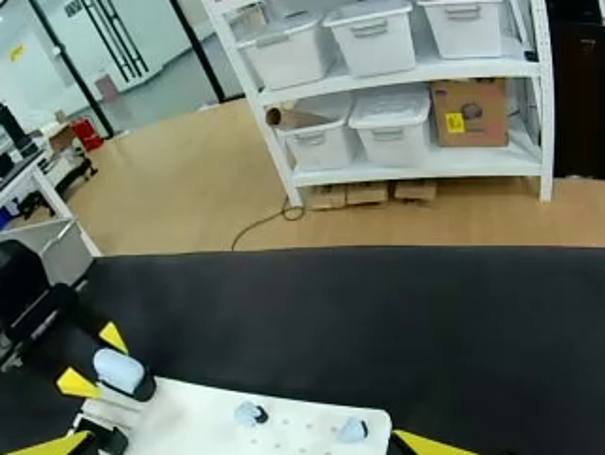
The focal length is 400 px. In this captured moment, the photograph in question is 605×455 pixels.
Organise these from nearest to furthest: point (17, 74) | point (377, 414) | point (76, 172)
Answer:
point (377, 414) → point (76, 172) → point (17, 74)

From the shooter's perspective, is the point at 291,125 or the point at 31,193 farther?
the point at 31,193

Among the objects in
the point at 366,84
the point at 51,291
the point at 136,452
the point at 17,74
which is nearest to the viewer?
the point at 136,452

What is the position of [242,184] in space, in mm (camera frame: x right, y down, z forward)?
(-341, -253, 2274)

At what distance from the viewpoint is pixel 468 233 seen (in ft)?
4.782

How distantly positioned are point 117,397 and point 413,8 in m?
1.614

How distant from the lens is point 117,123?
4230 mm

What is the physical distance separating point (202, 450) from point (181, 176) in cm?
256.6

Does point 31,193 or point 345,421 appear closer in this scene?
point 345,421

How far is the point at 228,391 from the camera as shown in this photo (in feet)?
1.011

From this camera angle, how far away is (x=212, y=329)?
38.3 centimetres

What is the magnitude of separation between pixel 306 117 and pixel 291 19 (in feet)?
1.458

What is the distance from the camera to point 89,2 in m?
3.226

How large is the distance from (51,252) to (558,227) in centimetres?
159.9

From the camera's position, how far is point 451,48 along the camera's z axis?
125.9 cm

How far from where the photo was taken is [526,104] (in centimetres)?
166.6

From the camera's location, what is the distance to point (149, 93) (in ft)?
12.772

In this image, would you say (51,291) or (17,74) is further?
(17,74)

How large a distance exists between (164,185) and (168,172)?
0.205 metres

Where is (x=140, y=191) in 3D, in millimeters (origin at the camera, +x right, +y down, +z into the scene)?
(-1154, -288, 2716)

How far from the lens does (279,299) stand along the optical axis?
0.388 meters

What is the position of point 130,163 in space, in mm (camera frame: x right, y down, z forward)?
(-1491, -614, 3293)

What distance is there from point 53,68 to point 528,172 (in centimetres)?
477.4
